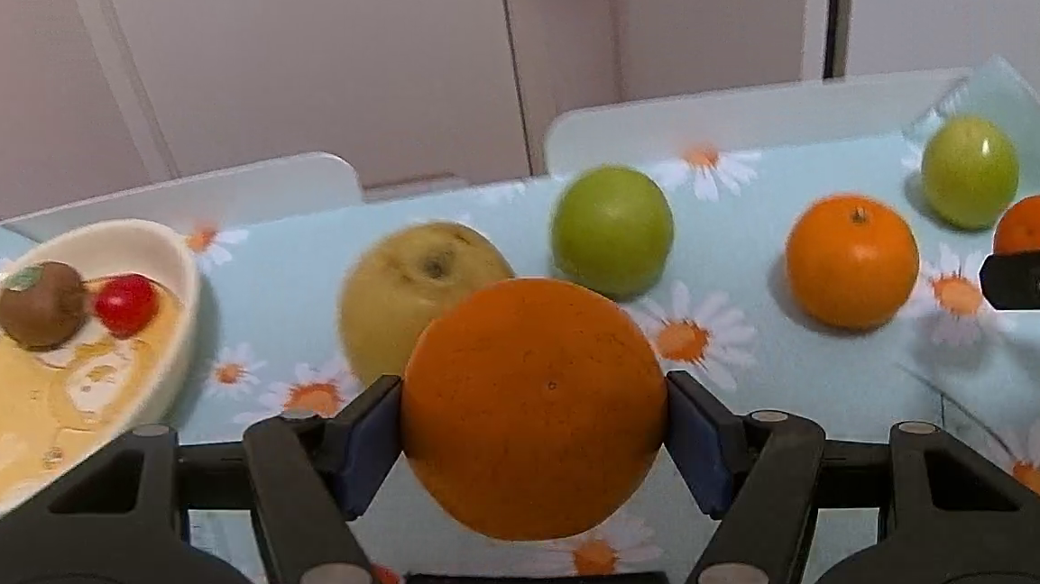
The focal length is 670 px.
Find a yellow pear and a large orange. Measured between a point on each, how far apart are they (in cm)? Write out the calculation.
Yellow pear: at (420, 271), depth ≈ 23.1 cm
Large orange: at (536, 389), depth ≈ 12.3 cm
Gap across the image ≈ 4.3 cm
Depth gap = 23.1 - 12.3 = 10.8 cm
Straight-line distance = √(gap across the image² + depth gap²) = √(4.3² + 10.8²) = 11.6 cm
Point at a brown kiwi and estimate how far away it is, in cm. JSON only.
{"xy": [40, 300], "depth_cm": 27.9}
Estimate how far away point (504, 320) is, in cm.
13.1
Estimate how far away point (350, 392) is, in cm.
26.5
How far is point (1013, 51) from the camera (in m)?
0.41
